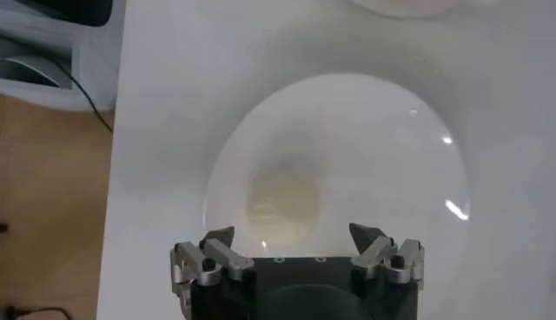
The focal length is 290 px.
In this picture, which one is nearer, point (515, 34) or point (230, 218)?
point (230, 218)

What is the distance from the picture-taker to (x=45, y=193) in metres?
0.98

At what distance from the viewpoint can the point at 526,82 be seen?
14.86 inches

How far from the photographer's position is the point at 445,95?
1.173ft

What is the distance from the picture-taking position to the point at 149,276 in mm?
313

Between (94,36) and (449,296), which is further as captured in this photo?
(94,36)

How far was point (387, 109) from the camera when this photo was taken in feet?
1.08

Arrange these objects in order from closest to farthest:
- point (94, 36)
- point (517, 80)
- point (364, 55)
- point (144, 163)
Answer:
1. point (144, 163)
2. point (364, 55)
3. point (517, 80)
4. point (94, 36)

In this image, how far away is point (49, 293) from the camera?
39.71 inches

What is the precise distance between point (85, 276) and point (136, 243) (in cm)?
95.6

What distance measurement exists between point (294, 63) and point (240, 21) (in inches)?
2.89

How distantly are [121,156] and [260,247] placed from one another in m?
0.18

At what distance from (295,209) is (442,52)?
265mm

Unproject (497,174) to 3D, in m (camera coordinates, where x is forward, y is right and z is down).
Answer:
(0.381, 0.292, 0.012)

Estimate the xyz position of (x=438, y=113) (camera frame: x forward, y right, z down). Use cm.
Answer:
(35.7, 19.9, -6.5)

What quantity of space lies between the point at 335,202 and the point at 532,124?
0.974ft

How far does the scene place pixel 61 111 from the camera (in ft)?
3.15

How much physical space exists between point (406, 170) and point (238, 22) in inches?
10.20

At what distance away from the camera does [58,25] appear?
72.8 centimetres

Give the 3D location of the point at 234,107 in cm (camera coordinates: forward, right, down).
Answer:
(31.3, -4.9, -6.3)

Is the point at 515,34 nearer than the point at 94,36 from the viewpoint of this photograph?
Yes

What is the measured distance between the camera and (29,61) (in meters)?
0.74

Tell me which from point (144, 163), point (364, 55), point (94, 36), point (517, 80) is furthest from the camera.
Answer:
point (94, 36)
